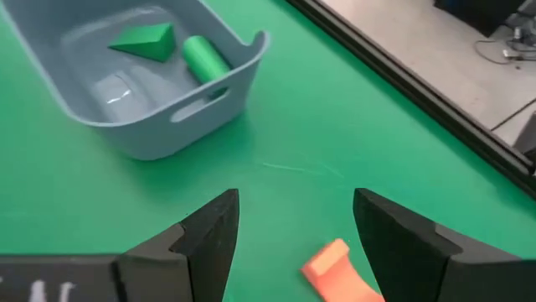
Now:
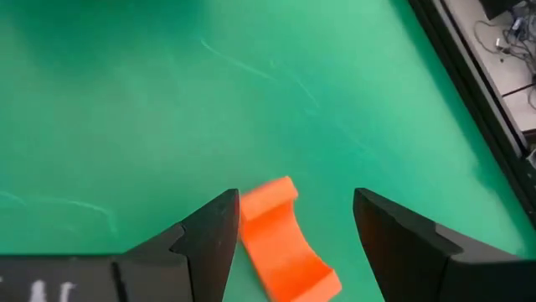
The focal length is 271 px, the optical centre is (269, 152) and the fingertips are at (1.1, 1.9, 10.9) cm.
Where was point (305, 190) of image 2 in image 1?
[355, 245]
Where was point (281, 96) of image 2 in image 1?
[318, 181]
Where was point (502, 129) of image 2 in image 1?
[504, 158]
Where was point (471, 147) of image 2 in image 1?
[487, 179]
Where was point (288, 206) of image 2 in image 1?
[344, 259]
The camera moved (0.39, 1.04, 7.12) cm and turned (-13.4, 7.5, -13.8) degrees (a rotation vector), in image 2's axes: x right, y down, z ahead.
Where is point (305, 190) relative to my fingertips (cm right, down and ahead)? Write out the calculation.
Match in image 1: (355, 245)
Lens distortion: small
With the camera's turn undone = (355, 245) rotated by (13.4, -7.5, 13.8) degrees = (299, 189)
Shift in x = 299 − 305 = -6 px, too small to triangulate
Depth by eye ≈ 15.4 cm
Right of the camera = (x − centre x) × depth ÷ focal length = (305 − 269) × 15.4 ÷ 271 = 2.0 cm
Down from the camera = (y − centre y) × depth ÷ focal length = (190 − 152) × 15.4 ÷ 271 = 2.2 cm
Offset = (right, down, depth) − fingertips = (2.0, 2.2, 15.4) − (1.1, 1.9, 10.9) = (0.9, 0.3, 4.5) cm
Between the fingers? no
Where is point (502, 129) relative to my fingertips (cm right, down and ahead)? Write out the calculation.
Match in image 1: (504, 158)
Lens distortion: small
With the camera's turn undone = (504, 158) rotated by (13.4, -7.5, 13.8) degrees = (448, 144)
Shift in x = 448 − 502 = -54 px
Pixels from centre = 448 − 269 = 179 px
Depth = (focal length × move right − pixels from centre × move ahead) ÷ shift = (271 × 0.39 − 179 × 7.12) ÷ (-54) = (105.69 − 1274.48) ÷ (-54) = -1168.79 ÷ (-54) = 21.6 cm
Right of the camera ≈ 18.9 cm
Down from the camera ≈ -1.8 cm
Offset = (right, down, depth) − fingertips = (18.9, -1.8, 21.6) − (1.1, 1.9, 10.9) = (17.8, -3.7, 10.7) cm
Between the fingers? no
